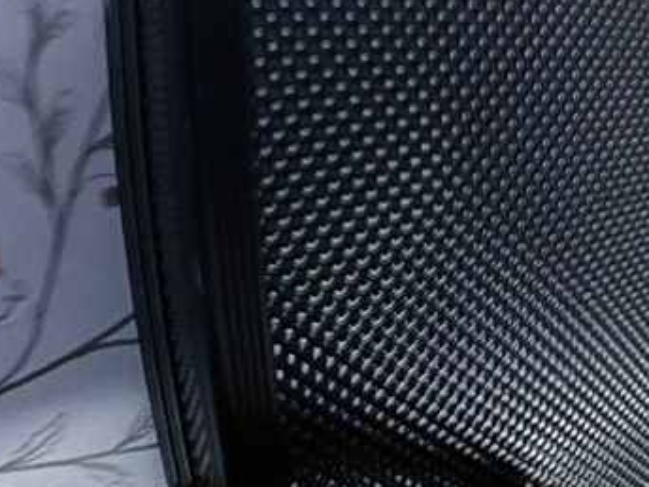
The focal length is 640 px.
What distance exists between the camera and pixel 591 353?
10.2 centimetres

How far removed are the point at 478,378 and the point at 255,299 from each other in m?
0.037

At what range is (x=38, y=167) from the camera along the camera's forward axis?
111 millimetres

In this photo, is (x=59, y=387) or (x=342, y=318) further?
(x=59, y=387)

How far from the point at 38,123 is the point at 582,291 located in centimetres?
10.0

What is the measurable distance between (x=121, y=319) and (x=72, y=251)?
0.055 ft

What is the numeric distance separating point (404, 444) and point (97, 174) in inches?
2.90

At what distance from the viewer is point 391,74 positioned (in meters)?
0.078

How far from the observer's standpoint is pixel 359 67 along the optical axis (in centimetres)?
7.6

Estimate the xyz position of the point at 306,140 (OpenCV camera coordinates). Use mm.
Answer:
(-2, -12, 75)

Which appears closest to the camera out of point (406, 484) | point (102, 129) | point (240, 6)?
point (240, 6)

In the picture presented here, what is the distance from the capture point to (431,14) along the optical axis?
8.0cm

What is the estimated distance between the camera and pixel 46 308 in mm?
117

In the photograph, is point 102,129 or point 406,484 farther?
point 102,129

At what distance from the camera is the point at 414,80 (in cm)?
8.0

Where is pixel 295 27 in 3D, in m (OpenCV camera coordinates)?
(-0.004, -0.025, 0.072)

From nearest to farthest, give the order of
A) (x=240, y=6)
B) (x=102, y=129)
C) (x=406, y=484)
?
(x=240, y=6), (x=406, y=484), (x=102, y=129)

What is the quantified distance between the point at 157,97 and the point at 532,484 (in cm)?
8.5

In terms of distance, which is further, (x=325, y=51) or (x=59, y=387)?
(x=59, y=387)

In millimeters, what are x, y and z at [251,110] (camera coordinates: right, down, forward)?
(-8, -15, 71)

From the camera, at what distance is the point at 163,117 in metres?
0.070

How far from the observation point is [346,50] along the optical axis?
0.247 ft
